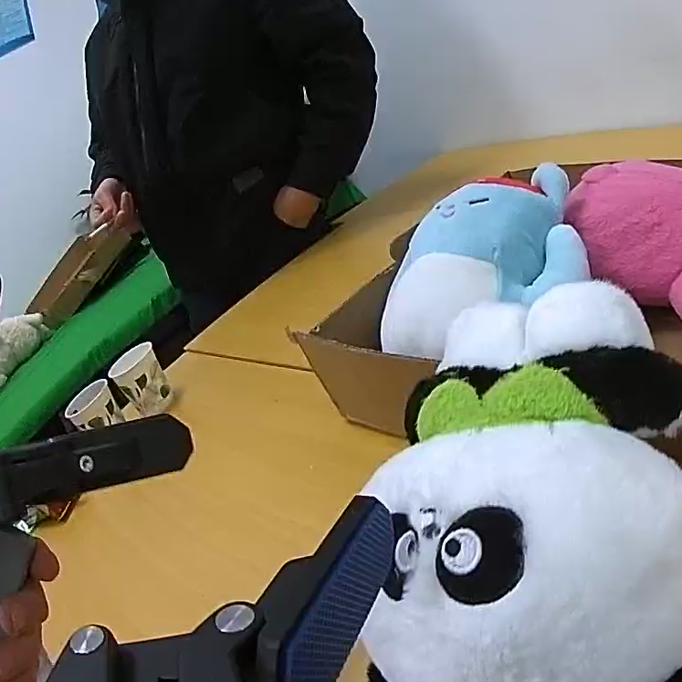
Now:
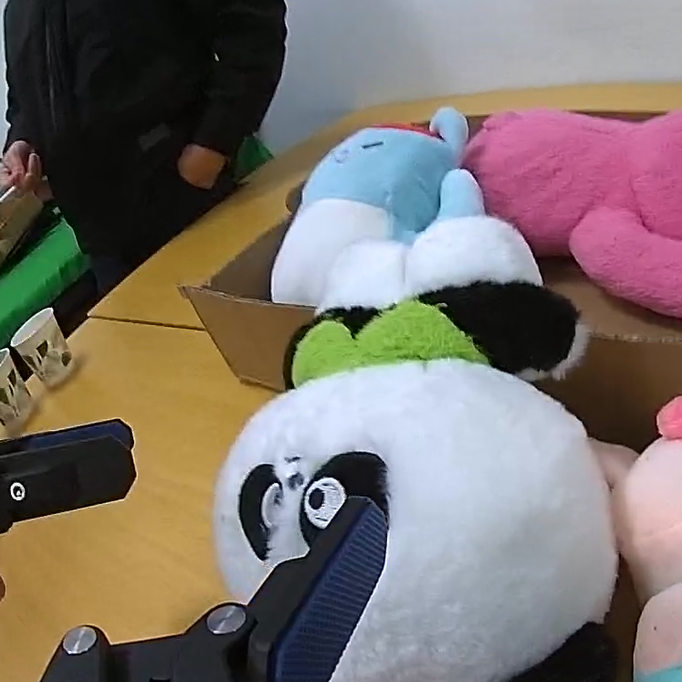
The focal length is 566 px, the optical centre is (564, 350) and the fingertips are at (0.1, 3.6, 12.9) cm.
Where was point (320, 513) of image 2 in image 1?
[457, 560]
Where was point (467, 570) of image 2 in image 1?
[593, 614]
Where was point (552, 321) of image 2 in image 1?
[665, 384]
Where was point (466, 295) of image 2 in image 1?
[586, 360]
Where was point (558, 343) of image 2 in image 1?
[670, 405]
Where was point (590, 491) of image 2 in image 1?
out of view
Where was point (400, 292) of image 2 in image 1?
[521, 355]
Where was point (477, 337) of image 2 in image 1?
[597, 399]
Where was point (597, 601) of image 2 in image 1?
out of view
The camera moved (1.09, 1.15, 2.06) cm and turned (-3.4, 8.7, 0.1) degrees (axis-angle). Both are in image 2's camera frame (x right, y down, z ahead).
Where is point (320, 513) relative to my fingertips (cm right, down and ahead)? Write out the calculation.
Match in image 1: (457, 560)
Lens distortion: too large to triangulate
Depth ≈ 15.4 cm
Right of the camera ≈ -7.3 cm
Down from the camera ≈ 4.9 cm
From the fingertips = (right, down, depth) - fingertips = (-7.3, 4.9, 15.4) - (0.1, 3.6, 12.9) = (-7.4, 1.3, 2.5) cm
Would closing now pinch that exact spot? no
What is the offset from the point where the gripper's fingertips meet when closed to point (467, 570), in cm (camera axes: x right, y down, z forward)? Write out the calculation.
Match in image 1: (593, 614)
Lens distortion: too large to triangulate
Depth ≈ 14.8 cm
Right of the camera ≈ -2.7 cm
Down from the camera ≈ 6.1 cm
From the fingertips = (right, down, depth) - fingertips = (-2.7, 6.1, 14.8) - (0.1, 3.6, 12.9) = (-2.8, 2.5, 1.9) cm
Would closing now pinch that exact spot? no
